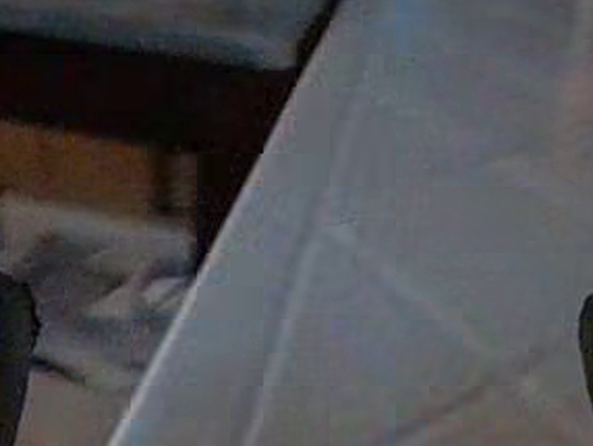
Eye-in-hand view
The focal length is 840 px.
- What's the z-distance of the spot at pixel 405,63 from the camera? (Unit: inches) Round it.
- 19in
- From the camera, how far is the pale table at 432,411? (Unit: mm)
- 218mm
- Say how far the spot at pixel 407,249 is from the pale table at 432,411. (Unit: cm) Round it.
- 9cm
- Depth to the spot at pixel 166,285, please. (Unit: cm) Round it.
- 100cm
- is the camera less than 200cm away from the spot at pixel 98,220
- yes
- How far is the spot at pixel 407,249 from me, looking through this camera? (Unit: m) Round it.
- 0.29m
